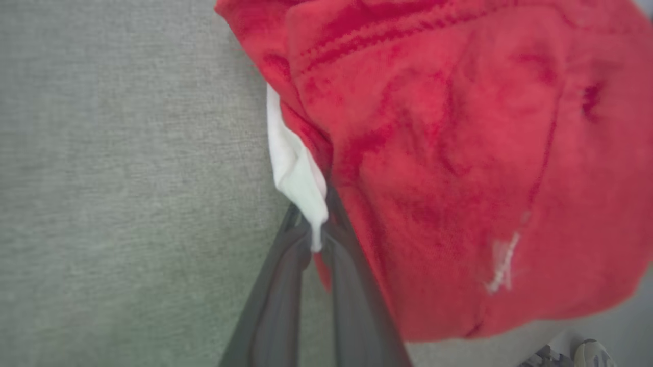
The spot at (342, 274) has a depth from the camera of 6.7 cm.
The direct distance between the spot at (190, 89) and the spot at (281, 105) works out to 4.7 cm.
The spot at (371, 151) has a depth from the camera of 11.7 cm.
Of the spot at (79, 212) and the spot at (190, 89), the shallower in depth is the spot at (79, 212).
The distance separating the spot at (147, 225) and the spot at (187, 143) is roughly 4.0 cm.
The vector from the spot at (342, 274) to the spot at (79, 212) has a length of 11.1 cm.
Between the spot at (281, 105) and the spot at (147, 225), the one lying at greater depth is the spot at (281, 105).
